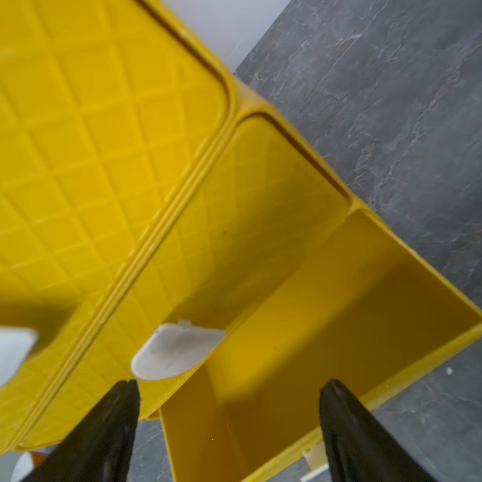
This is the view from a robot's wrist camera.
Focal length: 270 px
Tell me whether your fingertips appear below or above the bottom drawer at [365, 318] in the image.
The fingertips appear below the bottom drawer at [365, 318] in the image.

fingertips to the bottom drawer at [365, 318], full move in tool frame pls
Shift 0.084 m right, 0.027 m down and 0.067 m forward.

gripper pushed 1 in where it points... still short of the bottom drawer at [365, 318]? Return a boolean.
True

